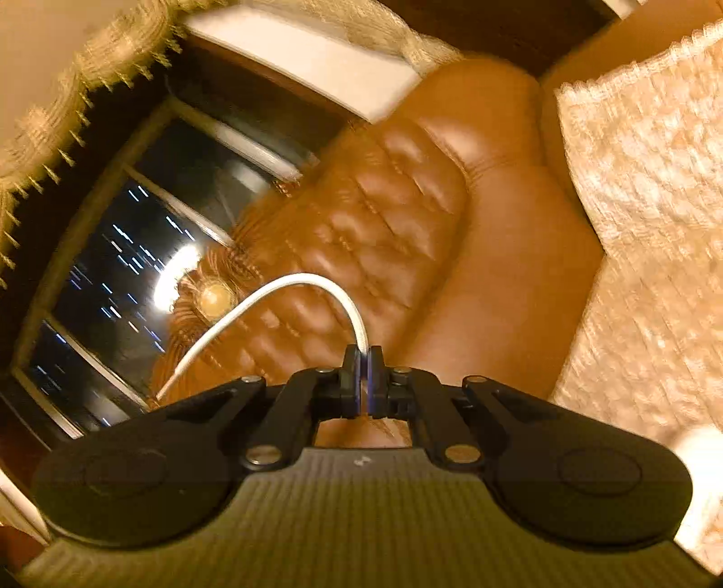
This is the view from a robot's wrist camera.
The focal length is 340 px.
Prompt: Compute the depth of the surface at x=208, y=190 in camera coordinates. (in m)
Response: approximately 1.907 metres

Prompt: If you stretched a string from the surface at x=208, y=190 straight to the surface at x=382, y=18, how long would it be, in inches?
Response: approximately 56.8 inches

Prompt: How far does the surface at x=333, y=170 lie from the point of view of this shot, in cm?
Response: approximately 68.1 centimetres

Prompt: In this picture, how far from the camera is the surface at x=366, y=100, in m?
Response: approximately 1.387 metres

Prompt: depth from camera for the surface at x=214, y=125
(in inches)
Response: approximately 75.2 inches

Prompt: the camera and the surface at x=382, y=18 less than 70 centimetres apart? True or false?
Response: false

